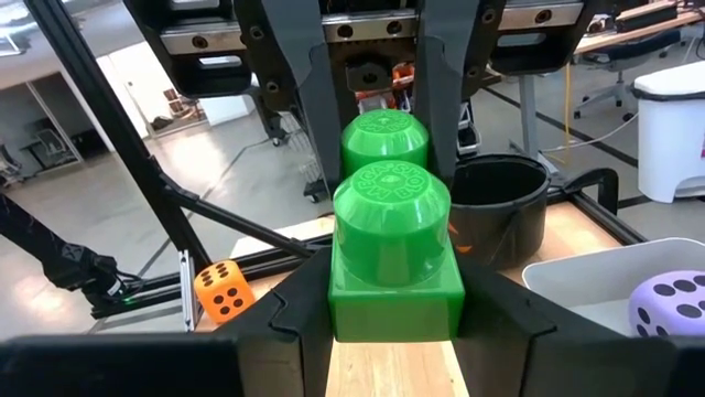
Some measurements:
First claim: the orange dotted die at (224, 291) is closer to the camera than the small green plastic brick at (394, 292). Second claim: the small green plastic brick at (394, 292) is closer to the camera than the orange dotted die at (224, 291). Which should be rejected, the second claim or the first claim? the first claim
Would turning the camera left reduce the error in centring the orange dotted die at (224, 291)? yes
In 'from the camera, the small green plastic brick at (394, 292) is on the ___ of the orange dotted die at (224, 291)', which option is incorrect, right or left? left
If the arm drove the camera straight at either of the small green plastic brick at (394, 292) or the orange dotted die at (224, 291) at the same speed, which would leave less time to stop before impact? the small green plastic brick
